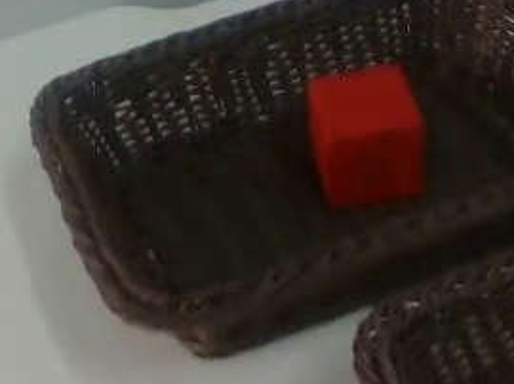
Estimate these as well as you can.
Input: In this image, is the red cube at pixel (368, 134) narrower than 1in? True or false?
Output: False.
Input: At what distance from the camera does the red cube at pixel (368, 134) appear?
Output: 566mm from the camera.
